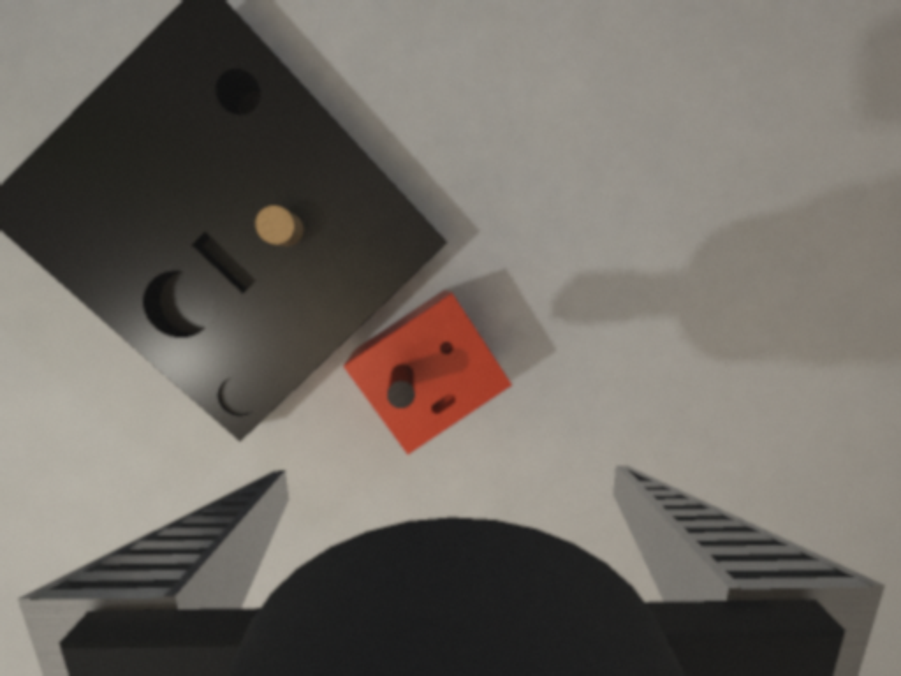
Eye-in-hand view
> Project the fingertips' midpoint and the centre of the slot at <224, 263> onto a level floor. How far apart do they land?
11.0 cm
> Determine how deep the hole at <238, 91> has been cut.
2.6 cm
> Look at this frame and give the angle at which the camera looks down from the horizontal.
80 deg
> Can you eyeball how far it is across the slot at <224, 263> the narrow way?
0.9 cm
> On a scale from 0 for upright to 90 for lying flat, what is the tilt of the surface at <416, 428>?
90 deg
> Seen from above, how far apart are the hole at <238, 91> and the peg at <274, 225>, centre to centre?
6.2 cm
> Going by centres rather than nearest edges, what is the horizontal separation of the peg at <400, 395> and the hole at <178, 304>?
10.9 cm
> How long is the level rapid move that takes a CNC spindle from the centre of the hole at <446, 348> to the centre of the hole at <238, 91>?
14.6 cm
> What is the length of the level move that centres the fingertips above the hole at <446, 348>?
1.8 cm
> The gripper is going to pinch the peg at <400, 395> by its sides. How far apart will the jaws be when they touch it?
1.1 cm
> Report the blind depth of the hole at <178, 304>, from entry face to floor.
1.5 cm
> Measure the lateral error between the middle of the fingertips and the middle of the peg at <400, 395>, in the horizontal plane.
1.4 cm
